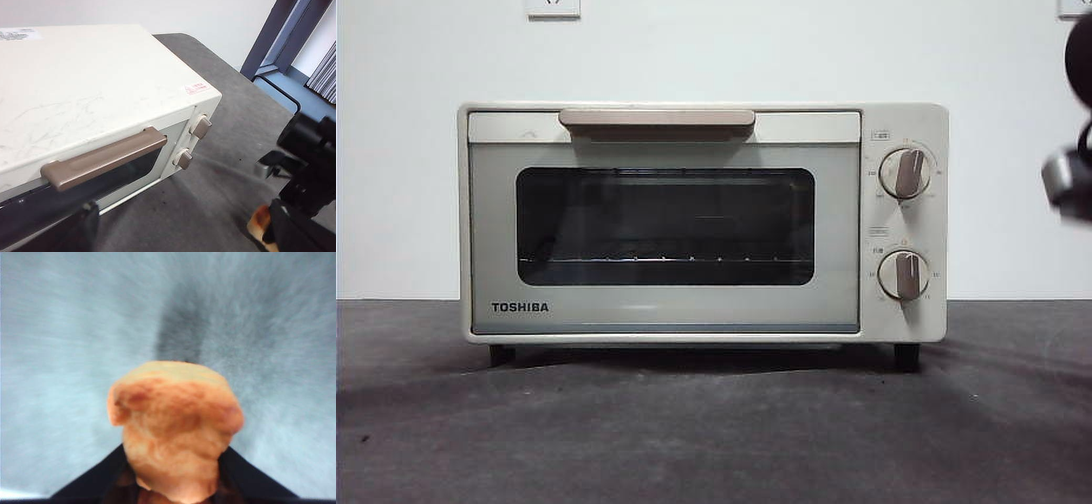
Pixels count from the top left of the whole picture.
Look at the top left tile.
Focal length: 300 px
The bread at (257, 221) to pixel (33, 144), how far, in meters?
around 0.383 m
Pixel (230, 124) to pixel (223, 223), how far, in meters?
around 0.322 m
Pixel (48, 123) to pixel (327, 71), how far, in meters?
around 3.533 m
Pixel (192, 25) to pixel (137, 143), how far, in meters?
around 0.975 m
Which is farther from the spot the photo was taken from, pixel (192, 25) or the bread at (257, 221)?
pixel (192, 25)
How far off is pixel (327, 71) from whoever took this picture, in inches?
around 126.9 in
